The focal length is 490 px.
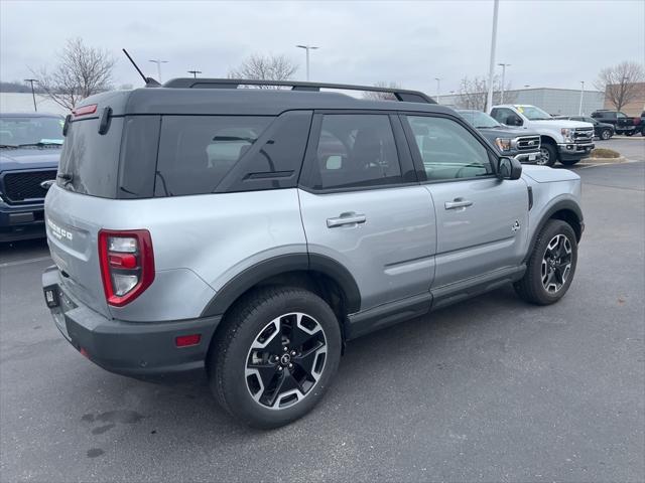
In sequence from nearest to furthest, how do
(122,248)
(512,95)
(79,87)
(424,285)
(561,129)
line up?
(122,248) < (424,285) < (561,129) < (79,87) < (512,95)

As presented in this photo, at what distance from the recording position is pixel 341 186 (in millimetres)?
2961

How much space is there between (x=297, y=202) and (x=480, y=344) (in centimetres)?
203

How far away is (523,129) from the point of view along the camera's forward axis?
14.9 m

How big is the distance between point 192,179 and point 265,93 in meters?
0.70

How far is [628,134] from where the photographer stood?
37.2 metres

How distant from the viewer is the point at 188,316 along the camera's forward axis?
7.85ft

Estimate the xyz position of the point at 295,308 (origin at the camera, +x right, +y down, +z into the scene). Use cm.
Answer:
(-15, 37, 272)

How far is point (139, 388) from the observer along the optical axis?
10.8ft

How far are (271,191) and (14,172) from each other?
5056 mm

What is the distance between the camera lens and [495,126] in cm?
1441

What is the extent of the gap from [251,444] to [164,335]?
0.83 metres

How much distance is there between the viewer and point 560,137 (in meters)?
15.0

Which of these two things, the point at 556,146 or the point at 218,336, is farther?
the point at 556,146

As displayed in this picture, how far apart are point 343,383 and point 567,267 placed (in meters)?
2.59

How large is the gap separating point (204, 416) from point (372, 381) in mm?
1115

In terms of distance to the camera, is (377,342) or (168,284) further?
(377,342)

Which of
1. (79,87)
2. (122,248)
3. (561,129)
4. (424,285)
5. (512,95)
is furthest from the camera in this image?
(512,95)

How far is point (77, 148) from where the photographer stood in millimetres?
2836

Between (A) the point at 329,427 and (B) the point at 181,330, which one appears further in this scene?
(A) the point at 329,427

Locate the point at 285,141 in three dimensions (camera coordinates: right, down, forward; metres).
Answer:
(-0.21, -0.56, 2.75)

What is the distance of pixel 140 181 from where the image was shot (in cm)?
232

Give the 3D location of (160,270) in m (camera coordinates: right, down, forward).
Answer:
(-0.75, 0.13, 2.29)
